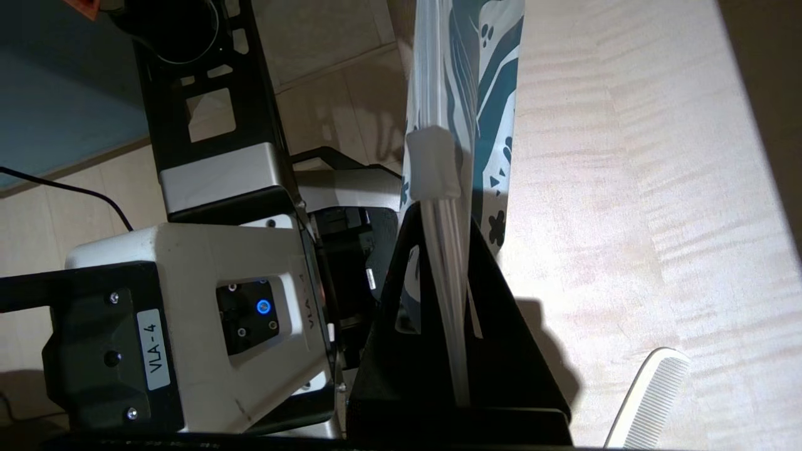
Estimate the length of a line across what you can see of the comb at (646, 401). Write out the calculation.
Physical size ≈ 2.8 cm
Endpoints: (627, 393), (669, 412)
Size in pixels = √((669 − 627)² + (412 − 393)²) = 46 px
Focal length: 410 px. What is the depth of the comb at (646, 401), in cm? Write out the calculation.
Depth = focal length × physical size / size in pixels = 410 × 2.8 / 46 = 25.0 cm
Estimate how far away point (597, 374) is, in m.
0.263
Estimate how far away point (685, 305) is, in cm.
25.6
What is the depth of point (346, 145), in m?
1.101
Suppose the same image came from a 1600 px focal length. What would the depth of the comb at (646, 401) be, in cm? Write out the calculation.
Depth = focal length × physical size / size in pixels = 1600 × 2.8 / 46 = 97.4 cm
